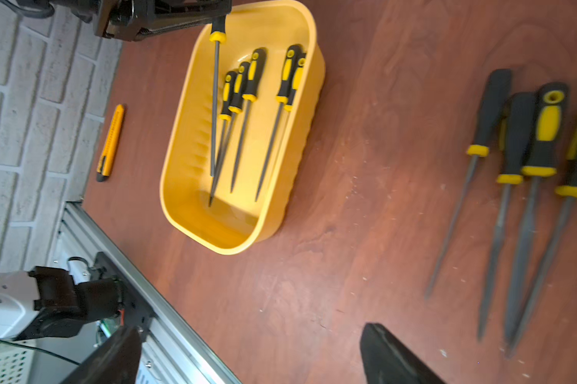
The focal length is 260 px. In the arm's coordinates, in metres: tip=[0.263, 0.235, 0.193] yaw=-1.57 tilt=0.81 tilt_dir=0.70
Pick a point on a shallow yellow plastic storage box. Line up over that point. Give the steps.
Shallow yellow plastic storage box: pixel (273, 24)
Where the gripper would land: (361, 273)
Offset right in the image ~ -0.073 m
Offset up in the image ~ 0.245 m
Image right, in the arm's axes = (cos(yaw), sin(yaw)) = (cos(-1.57), sin(-1.57)) = (0.001, -1.000)
Image up, in the arm's axes = (-sin(yaw), cos(yaw)) = (1.000, 0.001)
Move = offset right * image right + offset up * image up = -0.073 * (0.001, -1.000) + 0.245 * (1.000, 0.001) = (0.245, 0.073) m
New position = tip + move = (0.263, 0.235) + (0.245, 0.073) = (0.508, 0.308) m
Distance to move = sqrt(0.245**2 + 0.073**2) = 0.256 m
Lined up to begin with (within 0.02 m)? 0.256 >= 0.02, so no
